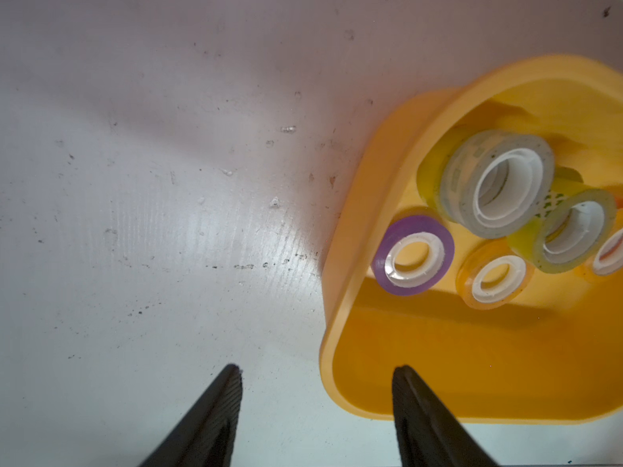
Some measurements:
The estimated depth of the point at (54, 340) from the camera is 17 centimetres.
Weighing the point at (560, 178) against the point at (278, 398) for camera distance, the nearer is the point at (560, 178).
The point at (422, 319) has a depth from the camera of 21 centimetres.
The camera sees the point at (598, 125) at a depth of 11 centimetres.
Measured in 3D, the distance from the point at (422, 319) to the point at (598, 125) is 15 centimetres.
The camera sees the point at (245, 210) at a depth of 15 centimetres.
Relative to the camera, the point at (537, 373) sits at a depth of 20 centimetres.
